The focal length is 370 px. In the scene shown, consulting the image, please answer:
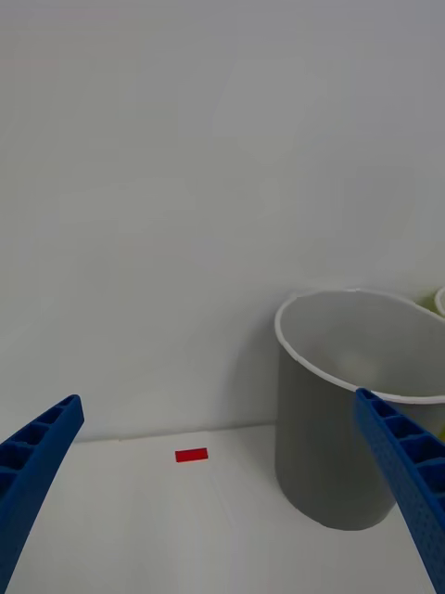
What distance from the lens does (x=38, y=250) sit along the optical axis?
1.288 feet

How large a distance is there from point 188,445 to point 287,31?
1.704ft

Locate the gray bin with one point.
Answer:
(354, 430)

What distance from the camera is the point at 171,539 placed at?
409 millimetres

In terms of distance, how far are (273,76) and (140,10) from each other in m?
0.138

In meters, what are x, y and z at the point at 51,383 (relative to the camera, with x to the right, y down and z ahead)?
(-0.219, 0.110, 0.468)

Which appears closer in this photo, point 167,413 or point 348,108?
point 348,108

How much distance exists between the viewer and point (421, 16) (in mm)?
373

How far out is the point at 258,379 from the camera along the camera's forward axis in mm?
524

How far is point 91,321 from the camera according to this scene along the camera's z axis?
0.439m

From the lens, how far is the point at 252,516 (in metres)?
0.438

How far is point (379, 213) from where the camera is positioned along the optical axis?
45.0cm

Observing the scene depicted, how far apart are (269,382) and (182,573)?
9.86 inches

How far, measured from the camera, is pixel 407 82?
397mm

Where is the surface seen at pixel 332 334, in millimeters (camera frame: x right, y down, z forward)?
(151, 48, 494)

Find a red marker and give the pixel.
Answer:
(191, 456)

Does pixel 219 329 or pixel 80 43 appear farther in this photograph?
pixel 219 329

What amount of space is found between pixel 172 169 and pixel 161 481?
1.268 feet

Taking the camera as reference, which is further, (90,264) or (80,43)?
(90,264)
